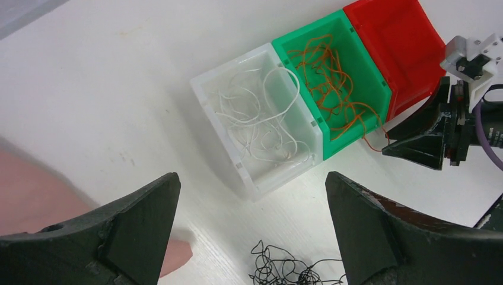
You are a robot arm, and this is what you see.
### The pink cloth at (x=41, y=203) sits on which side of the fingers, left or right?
left

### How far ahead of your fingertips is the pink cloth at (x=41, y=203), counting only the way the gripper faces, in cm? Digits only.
6

